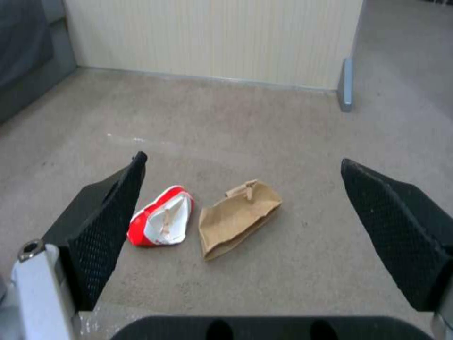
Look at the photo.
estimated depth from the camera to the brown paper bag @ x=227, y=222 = 50 centimetres.
